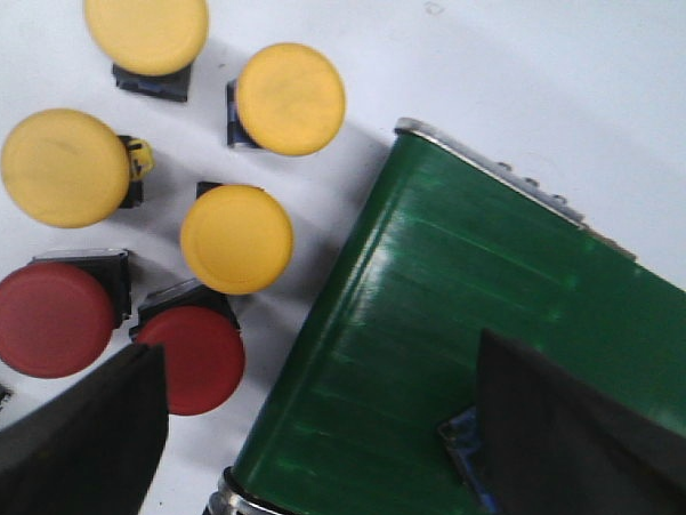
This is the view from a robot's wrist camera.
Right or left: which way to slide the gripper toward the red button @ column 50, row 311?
Left
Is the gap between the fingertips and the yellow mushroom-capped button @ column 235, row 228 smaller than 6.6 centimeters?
No
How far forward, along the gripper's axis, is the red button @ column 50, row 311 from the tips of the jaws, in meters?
0.068 meters
